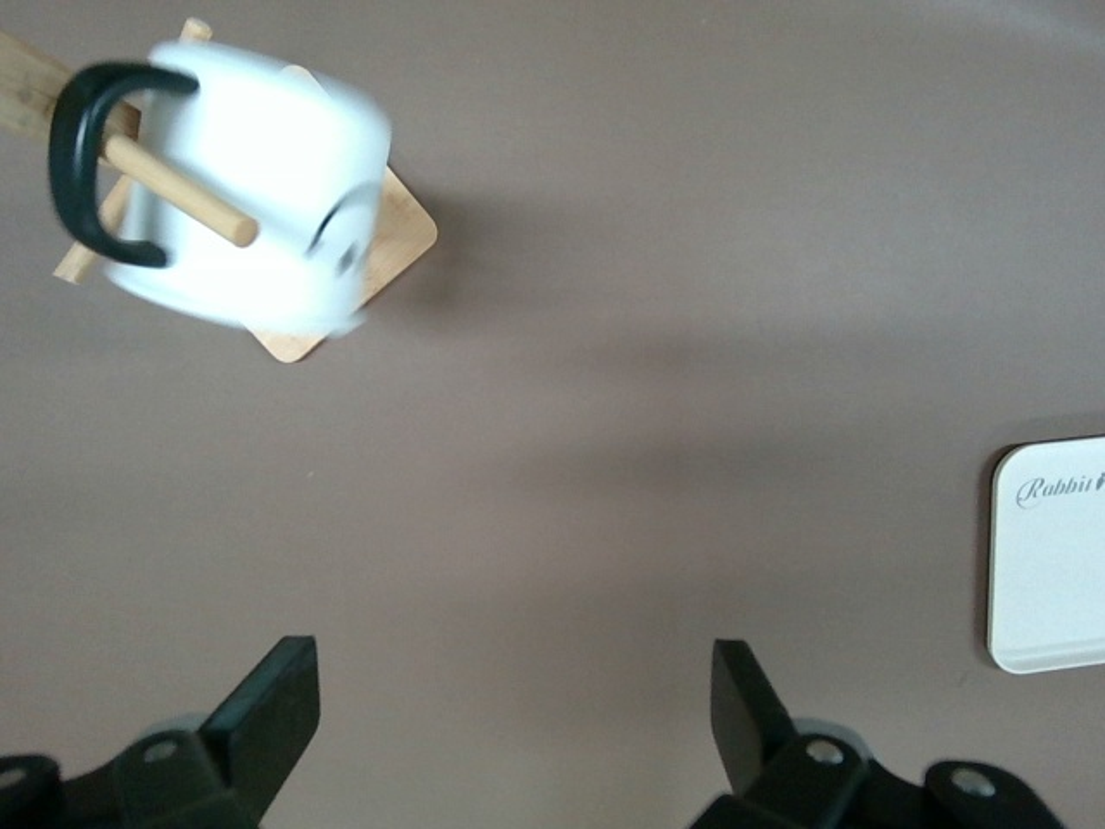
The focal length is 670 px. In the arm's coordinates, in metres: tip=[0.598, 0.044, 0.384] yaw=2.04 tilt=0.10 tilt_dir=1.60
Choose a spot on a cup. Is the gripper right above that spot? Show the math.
Cup: pixel (289, 145)
Where the gripper would land: (501, 436)
Error right in the image ≈ -0.069 m
Error up in the image ≈ 0.148 m
Image right, in the arm's axes = (cos(yaw), sin(yaw)) = (cos(2.04), sin(2.04)) = (-0.452, 0.892)
Image up, in the arm's axes = (-sin(yaw), cos(yaw)) = (-0.892, -0.452)
Move = error right × image right + error up × image up = -0.069 × (-0.452, 0.892) + 0.148 × (-0.892, -0.452) = (-0.101, -0.128) m
Target = tip + move = (0.598, 0.044) + (-0.101, -0.128) = (0.497, -0.084) m
Length of the move = √((-0.101)² + (-0.128)²) = 0.163 m
Lined up (within 0.02 m)? 0.163 ≥ 0.02, so no
